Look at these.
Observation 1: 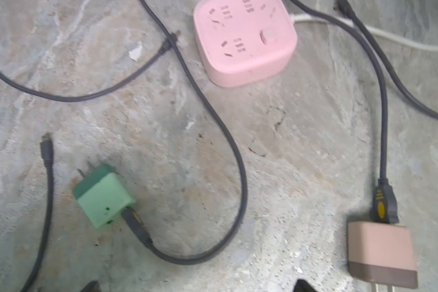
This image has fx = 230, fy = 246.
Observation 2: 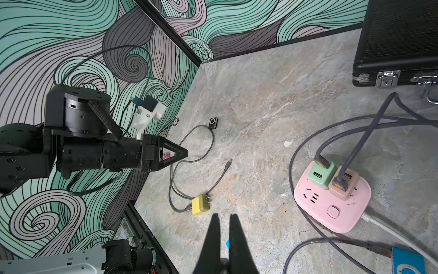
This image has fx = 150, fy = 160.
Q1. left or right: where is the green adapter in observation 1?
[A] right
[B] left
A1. [B] left

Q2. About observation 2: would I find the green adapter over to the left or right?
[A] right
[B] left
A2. [A] right

